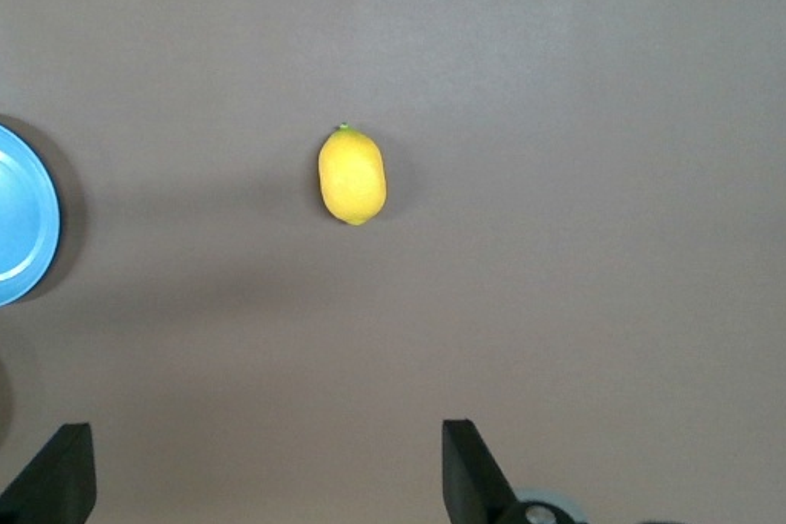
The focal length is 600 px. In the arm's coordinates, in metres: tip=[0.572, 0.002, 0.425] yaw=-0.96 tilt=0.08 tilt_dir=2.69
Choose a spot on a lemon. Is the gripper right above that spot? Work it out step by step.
Lemon: at (351, 175)
Spot straight below the gripper: (325, 206)
Error right in the image ≈ 0.026 m
Error up in the image ≈ 0.035 m
Image right, in the arm's axes = (cos(yaw), sin(yaw)) = (cos(-0.96), sin(-0.96)) = (0.574, -0.819)
Image up, in the arm's axes = (-sin(yaw), cos(yaw)) = (0.819, 0.574)
Move = error right * image right + error up * image up = 0.026 * (0.574, -0.819) + 0.035 * (0.819, 0.574) = (0.044, -0.001) m
Goal = tip + move = (0.572, 0.002) + (0.044, -0.001) = (0.616, 0.001) m
Distance to move = sqrt(0.044^2 + (-0.001)^2) = 0.044 m
Lined up (within 0.02 m)? 0.044 >= 0.02, so no
